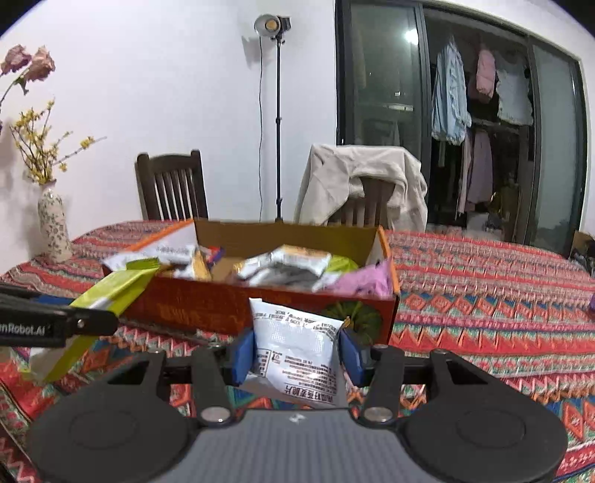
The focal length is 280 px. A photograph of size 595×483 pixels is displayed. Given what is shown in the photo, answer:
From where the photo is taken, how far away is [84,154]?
1.966 ft

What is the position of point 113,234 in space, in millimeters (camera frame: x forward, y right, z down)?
(665, -533, -97)

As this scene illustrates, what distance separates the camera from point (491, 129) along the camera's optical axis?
2426 millimetres

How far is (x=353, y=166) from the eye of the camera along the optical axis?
111.0 cm

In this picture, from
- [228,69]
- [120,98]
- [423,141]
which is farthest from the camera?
[423,141]

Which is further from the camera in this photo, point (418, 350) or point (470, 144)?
point (470, 144)

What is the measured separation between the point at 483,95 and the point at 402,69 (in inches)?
38.75

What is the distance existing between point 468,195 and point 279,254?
10.607ft

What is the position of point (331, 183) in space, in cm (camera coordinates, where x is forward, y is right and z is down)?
(114.3, 14.4, -36.3)

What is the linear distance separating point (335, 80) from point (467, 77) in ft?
4.974

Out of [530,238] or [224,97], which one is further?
[530,238]

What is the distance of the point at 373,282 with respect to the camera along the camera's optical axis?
240 millimetres

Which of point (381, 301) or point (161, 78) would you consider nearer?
point (381, 301)

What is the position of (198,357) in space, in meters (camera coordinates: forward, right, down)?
(0.086, -0.034, 0.030)

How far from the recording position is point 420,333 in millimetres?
277

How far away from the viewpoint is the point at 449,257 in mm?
492

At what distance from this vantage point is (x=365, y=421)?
0.178 ft

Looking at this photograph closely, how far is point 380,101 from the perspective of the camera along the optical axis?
1.723 meters

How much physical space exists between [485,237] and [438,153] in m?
1.153

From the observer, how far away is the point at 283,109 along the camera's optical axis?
5.429 feet

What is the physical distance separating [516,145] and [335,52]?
9.424 ft

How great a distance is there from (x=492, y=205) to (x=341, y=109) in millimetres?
2644

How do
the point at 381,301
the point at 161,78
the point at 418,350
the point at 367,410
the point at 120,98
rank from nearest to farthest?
1. the point at 367,410
2. the point at 381,301
3. the point at 418,350
4. the point at 120,98
5. the point at 161,78
